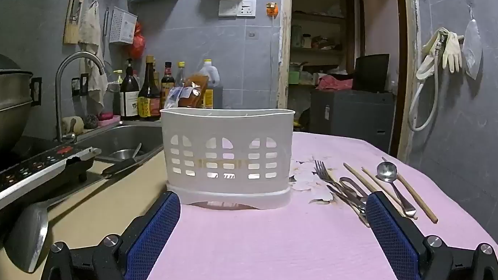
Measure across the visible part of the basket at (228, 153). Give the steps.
True span ≈ 17.6 cm
Edge pixels: (164, 157), (291, 159)
Apparent span = √((291 − 164)² + (159 − 157)²) = 127 px
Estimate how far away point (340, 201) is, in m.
0.310
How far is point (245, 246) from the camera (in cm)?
20.8
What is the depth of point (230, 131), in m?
0.263
